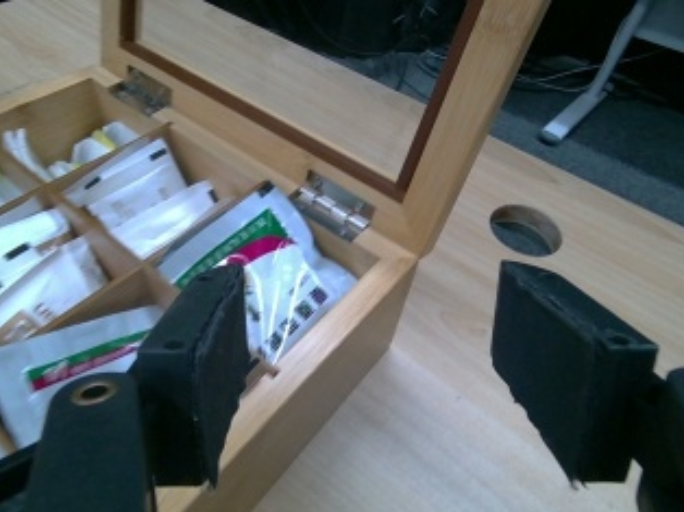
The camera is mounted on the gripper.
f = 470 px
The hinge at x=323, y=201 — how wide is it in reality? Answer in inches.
It's about 0.7 inches across.
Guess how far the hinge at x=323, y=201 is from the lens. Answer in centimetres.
It's 21.8 centimetres away.
